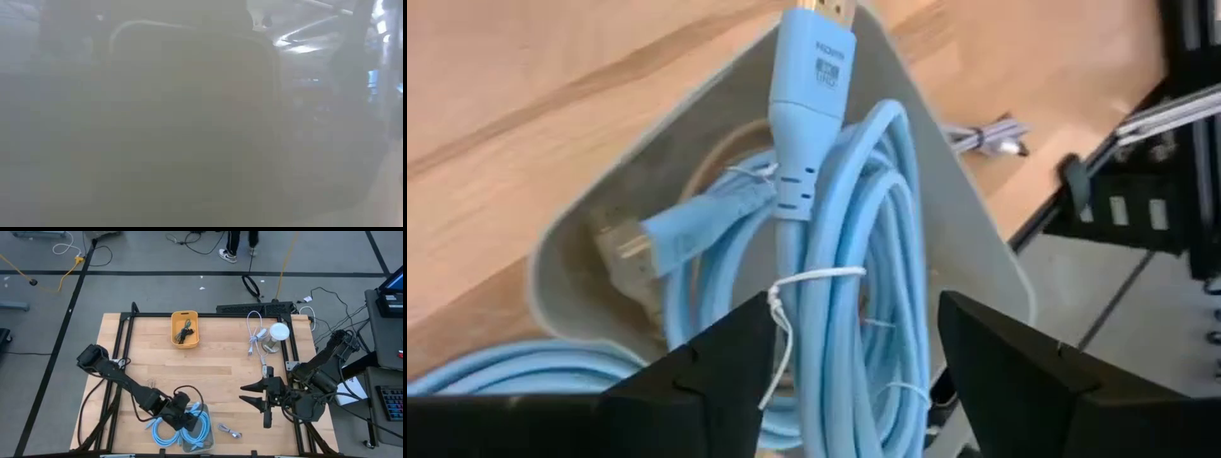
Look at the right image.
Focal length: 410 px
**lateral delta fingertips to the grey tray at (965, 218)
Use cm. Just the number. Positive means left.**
-6.2

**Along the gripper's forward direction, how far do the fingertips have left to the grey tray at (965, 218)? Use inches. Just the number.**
3.7

